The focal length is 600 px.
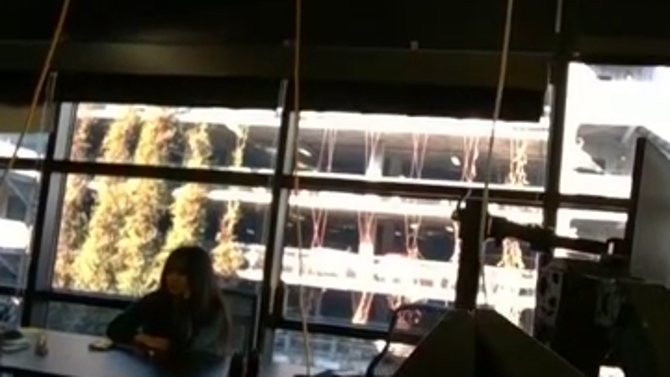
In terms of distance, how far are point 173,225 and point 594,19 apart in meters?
2.586

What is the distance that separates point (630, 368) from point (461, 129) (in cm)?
287.7

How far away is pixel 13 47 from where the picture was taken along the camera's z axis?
3.884 metres

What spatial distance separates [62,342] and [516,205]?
7.265ft

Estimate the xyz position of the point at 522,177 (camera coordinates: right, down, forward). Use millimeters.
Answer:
(996, -59, 3096)

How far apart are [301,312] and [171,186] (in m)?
1.072

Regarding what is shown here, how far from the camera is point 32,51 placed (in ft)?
12.605

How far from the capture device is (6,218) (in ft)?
12.839

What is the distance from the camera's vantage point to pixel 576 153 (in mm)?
3027

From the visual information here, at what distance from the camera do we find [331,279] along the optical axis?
333.3 centimetres

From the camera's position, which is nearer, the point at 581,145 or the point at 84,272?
the point at 581,145

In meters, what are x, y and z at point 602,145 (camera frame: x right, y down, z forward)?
(1.391, -0.225, 2.994)

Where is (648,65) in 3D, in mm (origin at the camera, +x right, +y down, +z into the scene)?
(1603, -630, 2931)

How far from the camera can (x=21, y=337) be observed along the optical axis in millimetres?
2691

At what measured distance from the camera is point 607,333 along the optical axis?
1.520 ft

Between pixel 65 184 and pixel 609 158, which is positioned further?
pixel 65 184

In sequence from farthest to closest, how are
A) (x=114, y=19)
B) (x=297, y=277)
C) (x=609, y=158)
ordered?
(x=114, y=19) > (x=297, y=277) > (x=609, y=158)

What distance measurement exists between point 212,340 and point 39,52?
220.7 centimetres

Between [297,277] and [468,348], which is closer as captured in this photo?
[468,348]

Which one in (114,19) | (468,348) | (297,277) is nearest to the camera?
(468,348)

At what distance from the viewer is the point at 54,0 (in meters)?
3.900

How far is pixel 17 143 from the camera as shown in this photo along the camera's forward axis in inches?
153.51

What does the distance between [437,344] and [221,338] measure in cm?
276.1
